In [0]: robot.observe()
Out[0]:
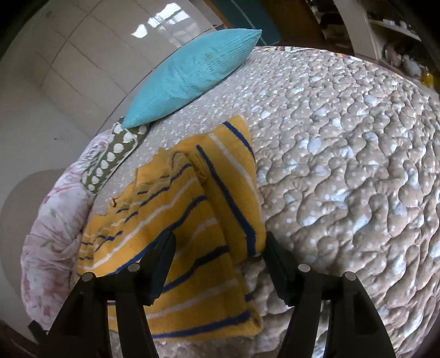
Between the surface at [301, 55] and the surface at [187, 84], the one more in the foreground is the surface at [301, 55].
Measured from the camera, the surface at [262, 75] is 26.0 centimetres away.
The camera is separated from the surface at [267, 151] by 15.8 centimetres.
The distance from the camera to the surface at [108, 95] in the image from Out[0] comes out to 151.1 centimetres.
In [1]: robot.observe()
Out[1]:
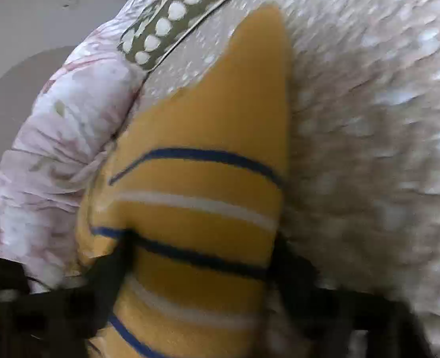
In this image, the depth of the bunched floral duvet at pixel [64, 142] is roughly 44.5 centimetres.
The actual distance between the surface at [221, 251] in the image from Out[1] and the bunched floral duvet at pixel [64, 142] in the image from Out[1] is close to 49.8 centimetres.
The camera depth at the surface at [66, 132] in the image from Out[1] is 44.8 centimetres.
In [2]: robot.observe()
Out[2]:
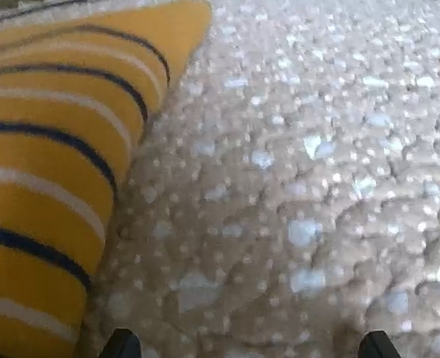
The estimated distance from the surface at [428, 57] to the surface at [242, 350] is 28.1 centimetres.
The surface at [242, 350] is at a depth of 12.6 centimetres.
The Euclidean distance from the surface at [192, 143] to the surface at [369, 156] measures 9.2 centimetres.
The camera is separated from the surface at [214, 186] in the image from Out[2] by 19.1 centimetres.
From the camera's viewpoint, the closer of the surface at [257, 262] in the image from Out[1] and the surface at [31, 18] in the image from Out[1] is the surface at [257, 262] in the image from Out[1].
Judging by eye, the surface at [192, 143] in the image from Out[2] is 22.2 centimetres from the camera.
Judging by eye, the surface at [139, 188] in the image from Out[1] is 11.3 centimetres from the camera.
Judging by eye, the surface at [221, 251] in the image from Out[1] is 9.2 centimetres from the camera.
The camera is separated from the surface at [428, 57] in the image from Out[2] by 29.7 centimetres.
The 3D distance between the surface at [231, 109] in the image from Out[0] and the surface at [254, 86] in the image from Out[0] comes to 6.7 centimetres.
